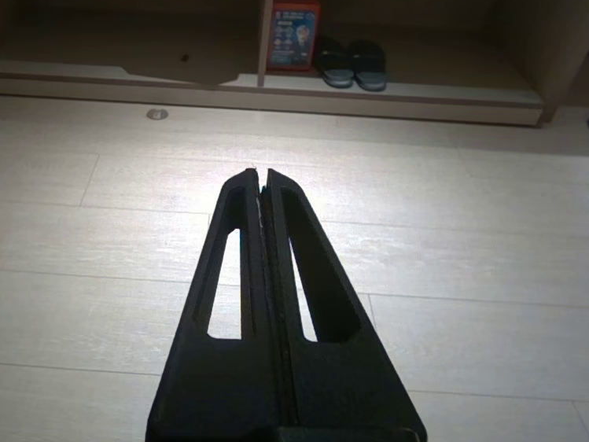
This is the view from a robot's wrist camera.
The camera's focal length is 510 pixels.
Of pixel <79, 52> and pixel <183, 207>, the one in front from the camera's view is pixel <183, 207>.
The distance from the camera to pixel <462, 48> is 1.71 meters.
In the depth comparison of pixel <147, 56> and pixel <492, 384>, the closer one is pixel <492, 384>.
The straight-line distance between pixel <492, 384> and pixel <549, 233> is 0.45 meters.
